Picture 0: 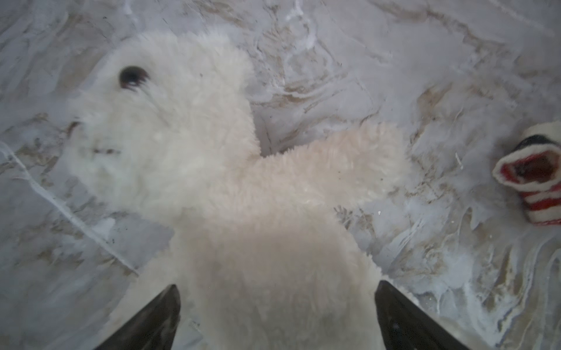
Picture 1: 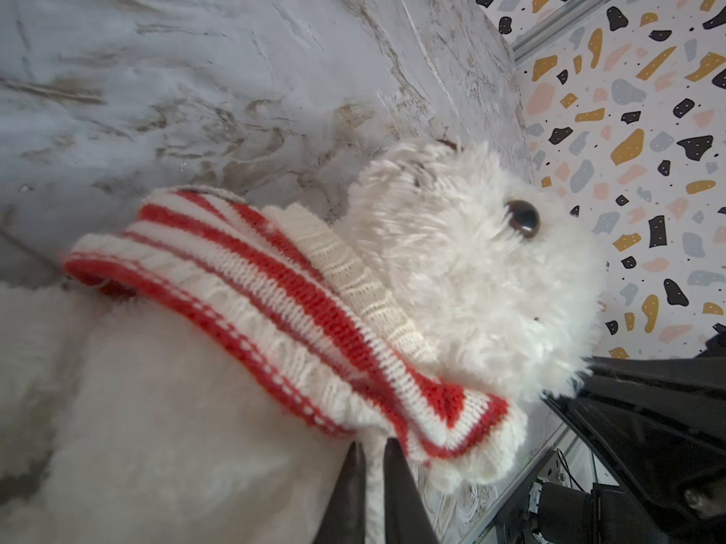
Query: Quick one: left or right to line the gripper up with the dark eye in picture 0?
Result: left
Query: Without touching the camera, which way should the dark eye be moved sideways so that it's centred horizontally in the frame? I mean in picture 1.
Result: left
